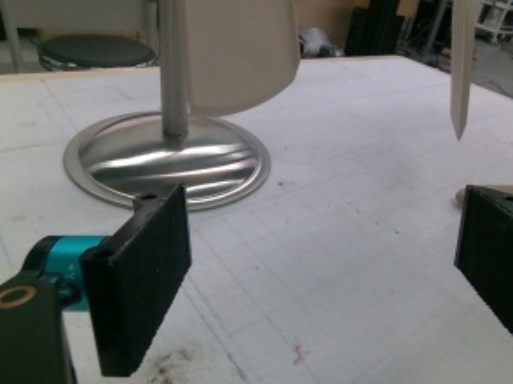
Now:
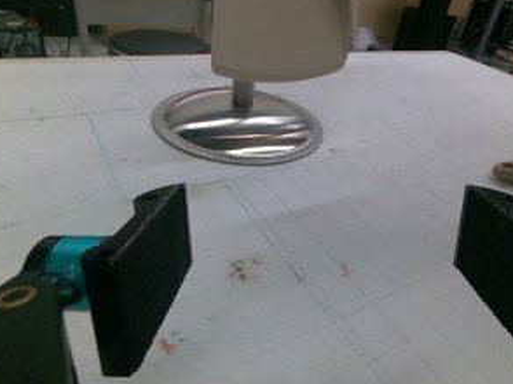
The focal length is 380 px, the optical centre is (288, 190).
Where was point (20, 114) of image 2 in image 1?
out of view
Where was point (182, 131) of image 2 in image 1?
[100, 172]
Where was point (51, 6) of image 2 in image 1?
out of view
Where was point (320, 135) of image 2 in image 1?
[267, 165]
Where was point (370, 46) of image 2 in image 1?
[322, 47]
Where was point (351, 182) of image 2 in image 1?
[304, 225]
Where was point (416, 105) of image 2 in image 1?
[371, 121]
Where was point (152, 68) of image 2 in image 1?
[71, 90]
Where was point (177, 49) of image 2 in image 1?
[117, 56]
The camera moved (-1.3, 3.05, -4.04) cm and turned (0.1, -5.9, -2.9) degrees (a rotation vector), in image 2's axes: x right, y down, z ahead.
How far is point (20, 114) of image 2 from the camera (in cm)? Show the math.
Match in image 1: out of view, so can't triangulate
Depth by eye ≈ 29.6 cm
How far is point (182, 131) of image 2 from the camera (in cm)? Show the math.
Match in image 1: (100, 172)
Lens distortion: small
Corrected for the turn = (100, 172) rotated by (-0.1, 5.9, 2.9) degrees = (148, 165)
Shift in x = 148 − 182 = -34 px
Pixels from centre = 148 − 288 = -140 px
Depth = (focal length × move right − pixels from centre × move ahead) ÷ shift = (380 × (-1.3) − (-140) × (-4.04)) ÷ (-34) = (-494 − 565.6) ÷ (-34) = -1059.6 ÷ (-34) = 31.2 cm
